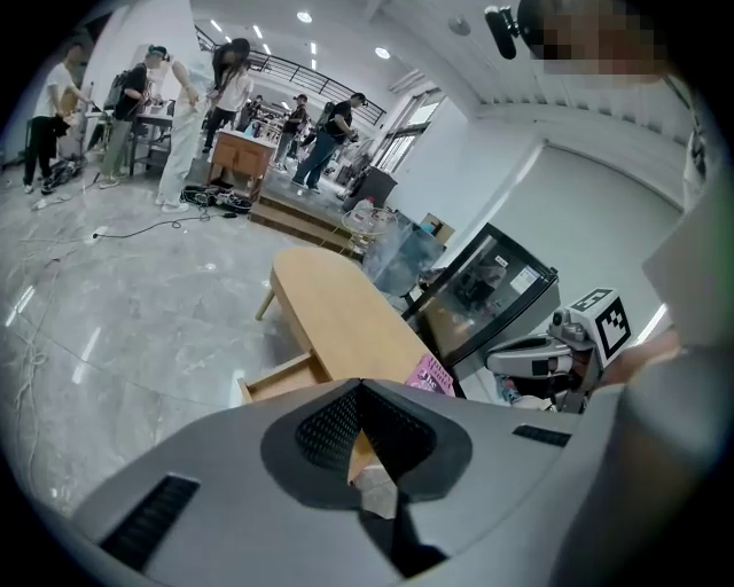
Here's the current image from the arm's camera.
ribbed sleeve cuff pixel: ribbed sleeve cuff not found
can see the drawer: yes
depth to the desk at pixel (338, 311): 632 mm
